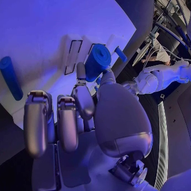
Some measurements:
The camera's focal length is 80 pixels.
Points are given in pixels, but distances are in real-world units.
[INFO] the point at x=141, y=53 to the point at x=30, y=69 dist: 180.7 cm.
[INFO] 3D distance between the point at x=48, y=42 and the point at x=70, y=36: 3.0 cm.
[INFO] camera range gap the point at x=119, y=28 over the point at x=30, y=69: 7.1 cm.
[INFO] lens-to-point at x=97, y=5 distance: 7.4 cm.
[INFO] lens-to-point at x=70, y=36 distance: 8.2 cm.
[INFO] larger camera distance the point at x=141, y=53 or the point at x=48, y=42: The point at x=141, y=53.
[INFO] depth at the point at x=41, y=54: 7.3 cm.
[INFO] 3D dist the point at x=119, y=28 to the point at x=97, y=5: 9.3 cm.
